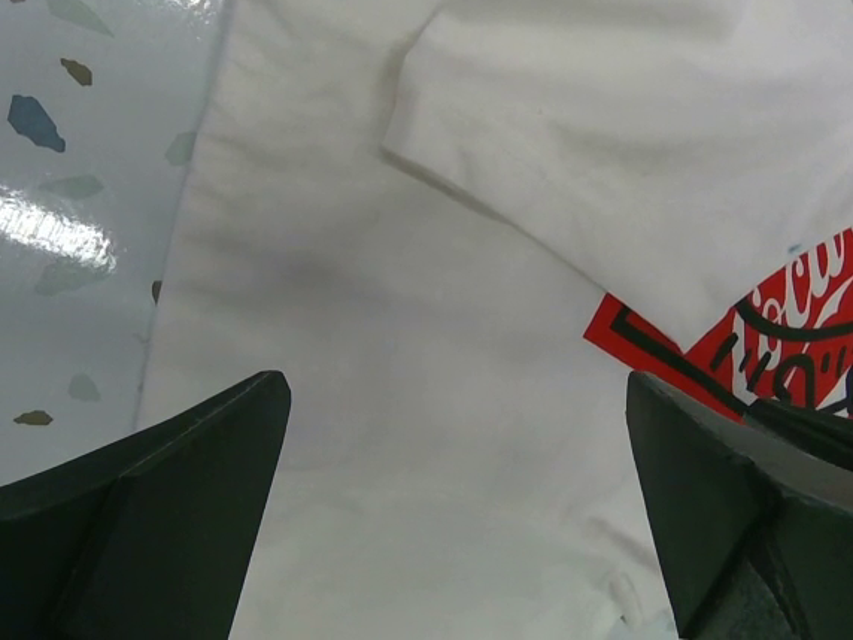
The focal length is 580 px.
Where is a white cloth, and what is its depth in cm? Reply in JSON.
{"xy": [455, 499], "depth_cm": 24.0}
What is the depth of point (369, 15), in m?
0.178
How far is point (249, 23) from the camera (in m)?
0.166
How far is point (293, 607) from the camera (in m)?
0.223
